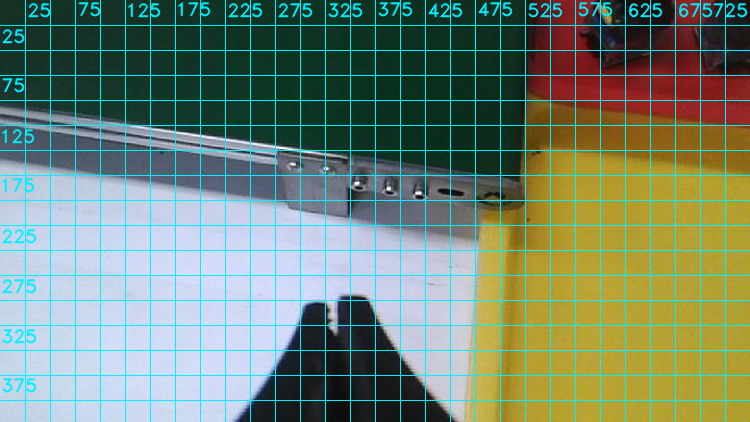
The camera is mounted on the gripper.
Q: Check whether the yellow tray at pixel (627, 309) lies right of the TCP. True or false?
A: True.
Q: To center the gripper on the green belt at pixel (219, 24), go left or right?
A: left
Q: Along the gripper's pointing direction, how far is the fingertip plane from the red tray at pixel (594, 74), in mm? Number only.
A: 276
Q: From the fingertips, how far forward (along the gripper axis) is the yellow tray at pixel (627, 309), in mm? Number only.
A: 181
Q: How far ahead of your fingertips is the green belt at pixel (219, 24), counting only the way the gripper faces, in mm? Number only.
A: 226
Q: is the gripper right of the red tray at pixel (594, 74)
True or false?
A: False.
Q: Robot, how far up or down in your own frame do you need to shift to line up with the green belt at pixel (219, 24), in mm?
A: 30 up
